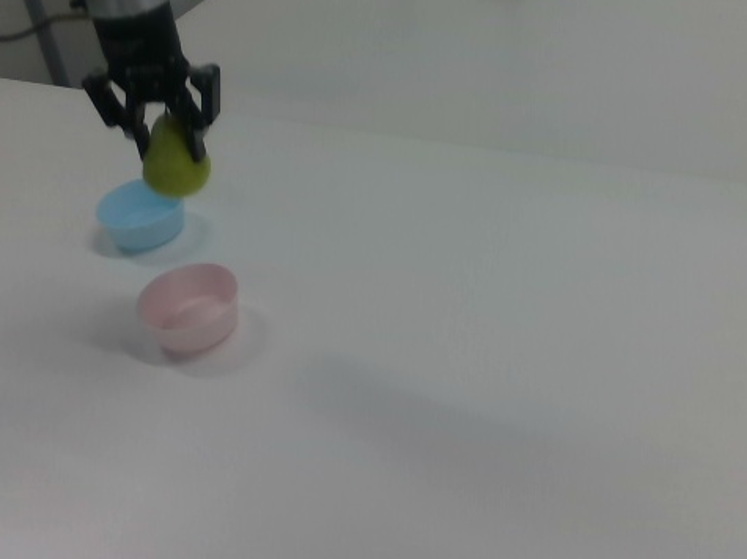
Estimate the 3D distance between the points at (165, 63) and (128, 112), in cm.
7.3
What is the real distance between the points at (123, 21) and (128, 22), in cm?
1.5
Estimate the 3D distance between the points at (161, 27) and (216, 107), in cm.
10.6
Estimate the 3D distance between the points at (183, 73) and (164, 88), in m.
0.025
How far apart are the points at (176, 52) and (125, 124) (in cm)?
11.0
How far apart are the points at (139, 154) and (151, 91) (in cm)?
8.5
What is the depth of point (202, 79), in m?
0.938
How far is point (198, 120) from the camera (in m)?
0.973
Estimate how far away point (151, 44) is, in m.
0.910
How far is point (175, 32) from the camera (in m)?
0.935
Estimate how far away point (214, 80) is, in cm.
95.5
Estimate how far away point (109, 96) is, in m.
0.983
